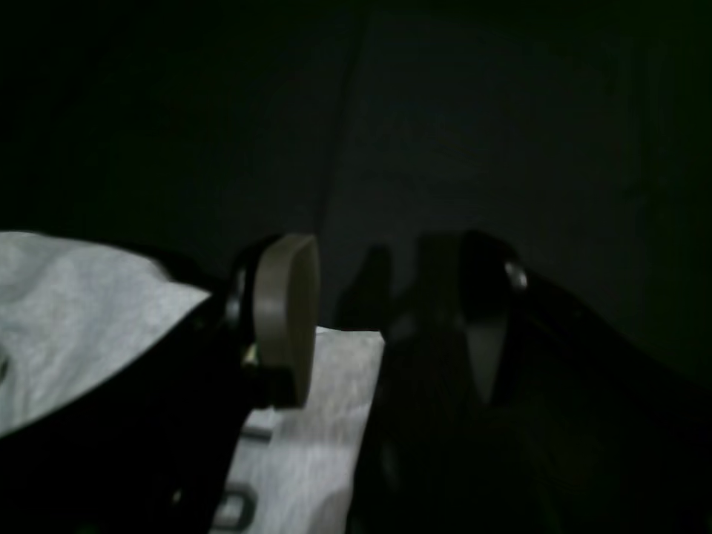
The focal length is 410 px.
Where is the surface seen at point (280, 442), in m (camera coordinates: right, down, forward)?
(-0.036, 0.085, 0.201)

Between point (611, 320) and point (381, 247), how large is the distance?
0.157m

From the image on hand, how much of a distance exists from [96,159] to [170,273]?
0.100 metres

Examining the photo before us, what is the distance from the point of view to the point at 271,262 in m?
0.085

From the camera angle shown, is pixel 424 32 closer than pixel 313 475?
No

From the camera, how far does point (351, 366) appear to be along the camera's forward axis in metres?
0.222

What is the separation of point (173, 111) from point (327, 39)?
0.128 meters

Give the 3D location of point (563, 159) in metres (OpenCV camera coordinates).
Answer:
(0.152, -0.079, 0.288)

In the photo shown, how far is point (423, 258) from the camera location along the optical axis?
265mm

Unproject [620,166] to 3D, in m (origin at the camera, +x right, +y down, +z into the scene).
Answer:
(0.196, -0.074, 0.287)

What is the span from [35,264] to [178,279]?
2.88 inches

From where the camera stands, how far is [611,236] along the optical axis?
27.0 cm

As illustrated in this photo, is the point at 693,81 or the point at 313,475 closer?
the point at 313,475

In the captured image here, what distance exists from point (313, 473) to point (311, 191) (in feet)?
0.564

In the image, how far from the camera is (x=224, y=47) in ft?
1.038

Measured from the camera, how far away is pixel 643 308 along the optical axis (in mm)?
256

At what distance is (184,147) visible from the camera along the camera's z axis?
0.950ft

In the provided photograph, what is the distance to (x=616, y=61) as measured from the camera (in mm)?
316

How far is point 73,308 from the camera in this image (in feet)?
0.740

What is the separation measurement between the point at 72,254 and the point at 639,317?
13.59 inches
